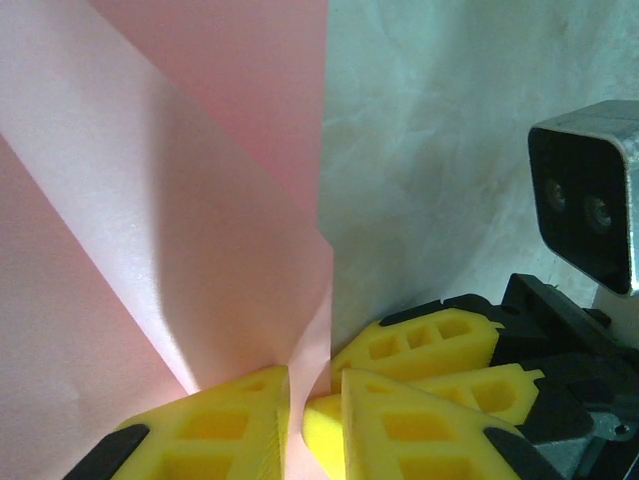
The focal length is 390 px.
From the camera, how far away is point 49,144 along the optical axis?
0.210 feet

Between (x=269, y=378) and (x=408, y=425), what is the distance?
0.097 ft

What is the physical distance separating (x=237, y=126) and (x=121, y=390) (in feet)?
0.216

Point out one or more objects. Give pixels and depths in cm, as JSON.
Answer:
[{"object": "sheet", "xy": [180, 199], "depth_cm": 7.4}]

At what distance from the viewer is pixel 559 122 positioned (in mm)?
106

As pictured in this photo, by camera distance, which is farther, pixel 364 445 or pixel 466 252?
pixel 466 252

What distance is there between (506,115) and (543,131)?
0.240 feet

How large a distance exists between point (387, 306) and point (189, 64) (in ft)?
0.352

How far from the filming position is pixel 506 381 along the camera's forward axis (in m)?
0.102

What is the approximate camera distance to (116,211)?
7.0cm

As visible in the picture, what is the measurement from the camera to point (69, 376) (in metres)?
0.082

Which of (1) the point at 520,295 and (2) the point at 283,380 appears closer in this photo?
(2) the point at 283,380

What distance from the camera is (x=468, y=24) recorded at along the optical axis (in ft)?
0.460

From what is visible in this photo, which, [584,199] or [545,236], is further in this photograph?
[545,236]

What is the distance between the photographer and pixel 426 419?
71mm

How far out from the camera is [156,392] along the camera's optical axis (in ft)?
0.313

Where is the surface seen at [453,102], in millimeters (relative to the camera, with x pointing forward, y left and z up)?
(146, -52, 52)

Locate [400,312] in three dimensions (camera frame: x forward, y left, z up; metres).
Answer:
(0.144, -0.032, -0.025)
